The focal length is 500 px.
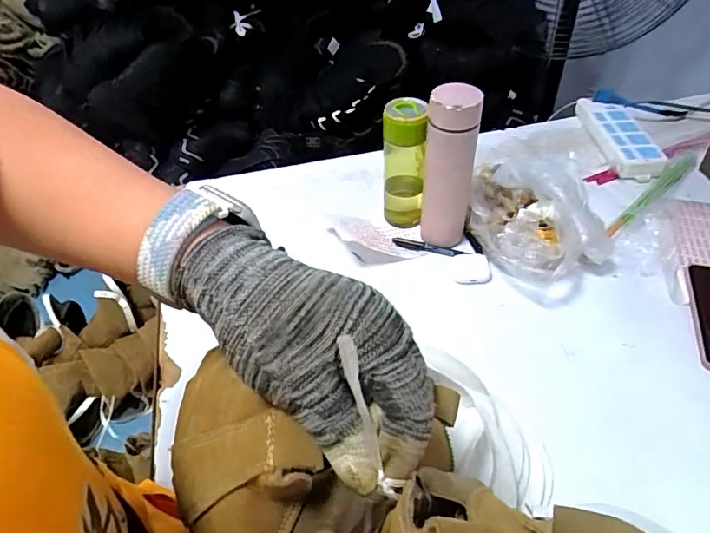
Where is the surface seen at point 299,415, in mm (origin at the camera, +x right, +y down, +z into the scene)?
(-25, 66, 219)

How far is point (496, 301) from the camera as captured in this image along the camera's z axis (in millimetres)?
680

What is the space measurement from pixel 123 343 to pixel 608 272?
4.443 ft

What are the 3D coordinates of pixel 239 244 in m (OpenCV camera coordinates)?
(-0.057, -0.011, 0.245)

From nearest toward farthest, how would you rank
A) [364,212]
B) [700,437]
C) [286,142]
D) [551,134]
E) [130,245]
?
[130,245]
[700,437]
[364,212]
[551,134]
[286,142]

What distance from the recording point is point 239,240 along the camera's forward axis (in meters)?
0.247

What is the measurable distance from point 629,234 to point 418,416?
2.166 feet

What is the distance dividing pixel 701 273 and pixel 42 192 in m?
0.771

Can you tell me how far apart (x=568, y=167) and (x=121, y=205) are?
65.5 centimetres

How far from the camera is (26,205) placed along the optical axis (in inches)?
10.55

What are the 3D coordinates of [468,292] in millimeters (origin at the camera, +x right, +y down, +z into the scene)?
(159, 36, 697)

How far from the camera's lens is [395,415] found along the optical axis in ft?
0.737

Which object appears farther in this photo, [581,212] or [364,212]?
[364,212]

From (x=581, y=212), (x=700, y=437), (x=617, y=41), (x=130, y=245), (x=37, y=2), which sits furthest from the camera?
(x=37, y=2)

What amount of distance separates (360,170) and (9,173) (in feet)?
2.203

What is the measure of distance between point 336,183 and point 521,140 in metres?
0.377

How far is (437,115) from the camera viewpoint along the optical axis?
1.994 ft

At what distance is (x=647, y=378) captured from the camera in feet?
1.995

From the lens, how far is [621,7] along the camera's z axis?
116.9 centimetres

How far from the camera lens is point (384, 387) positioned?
0.728 ft

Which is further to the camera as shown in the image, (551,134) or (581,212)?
(551,134)

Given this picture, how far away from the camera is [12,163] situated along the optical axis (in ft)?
0.879

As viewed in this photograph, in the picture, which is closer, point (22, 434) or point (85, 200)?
point (22, 434)
